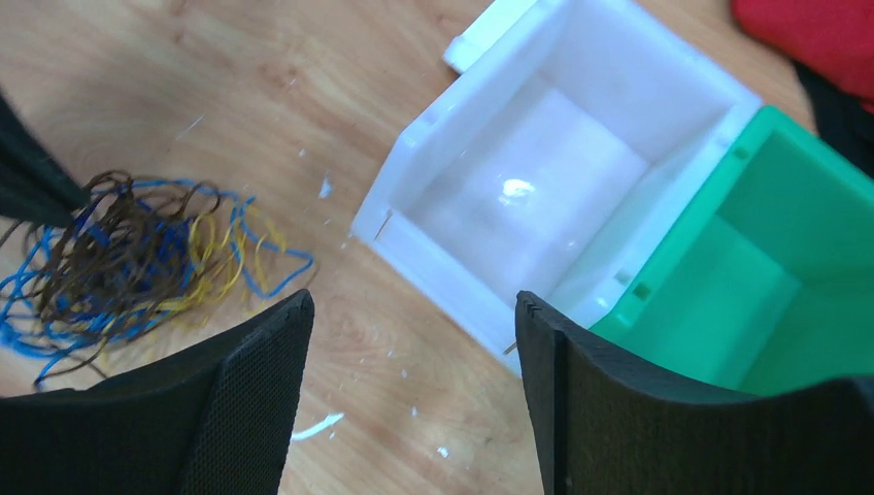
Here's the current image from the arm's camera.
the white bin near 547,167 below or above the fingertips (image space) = Above
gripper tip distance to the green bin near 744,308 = 24 centimetres
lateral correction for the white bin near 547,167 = Right
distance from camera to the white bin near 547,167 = 29 centimetres
